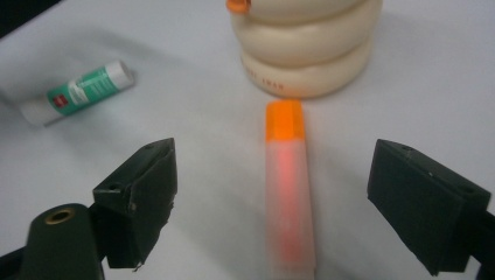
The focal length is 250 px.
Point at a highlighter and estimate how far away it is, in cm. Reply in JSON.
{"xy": [283, 120], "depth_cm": 17.0}
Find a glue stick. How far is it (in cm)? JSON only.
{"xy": [82, 89], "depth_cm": 22.8}
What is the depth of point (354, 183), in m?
0.15
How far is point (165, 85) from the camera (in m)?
0.24
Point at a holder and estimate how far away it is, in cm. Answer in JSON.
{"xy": [306, 53], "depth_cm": 15.4}
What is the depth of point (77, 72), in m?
0.28
